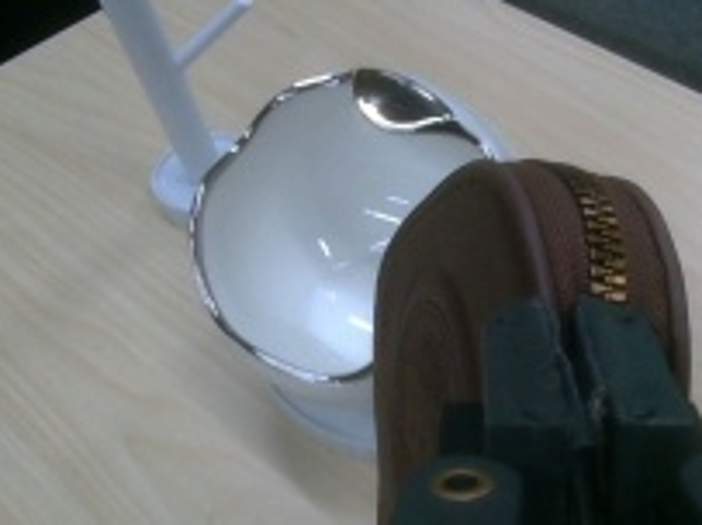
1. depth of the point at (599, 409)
0.080 meters.
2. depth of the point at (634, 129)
0.426 meters.
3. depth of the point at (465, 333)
0.147 meters.
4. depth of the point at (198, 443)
0.345 meters.
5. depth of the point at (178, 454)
0.344 meters.
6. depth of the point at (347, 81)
0.311 meters.
